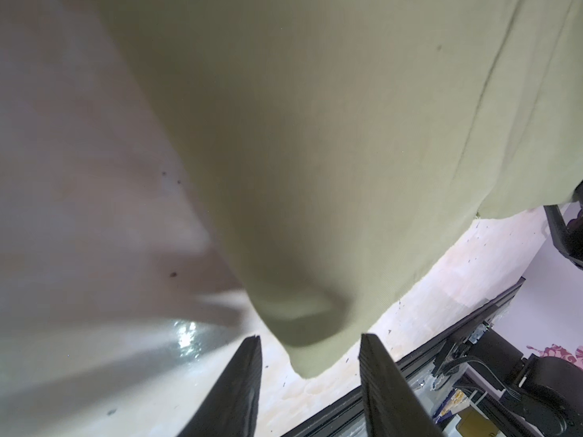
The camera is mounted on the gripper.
**Question:** Looking at the image, does the cloth at 367,106 sit to the right of the end effector? (Y/N)
**Answer:** Y.

